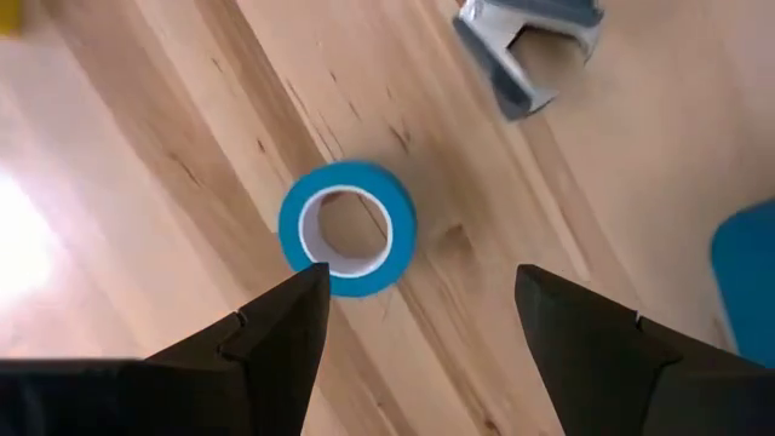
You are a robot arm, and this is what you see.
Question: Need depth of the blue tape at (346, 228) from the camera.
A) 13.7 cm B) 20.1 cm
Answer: B

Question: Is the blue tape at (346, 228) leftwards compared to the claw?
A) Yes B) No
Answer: A

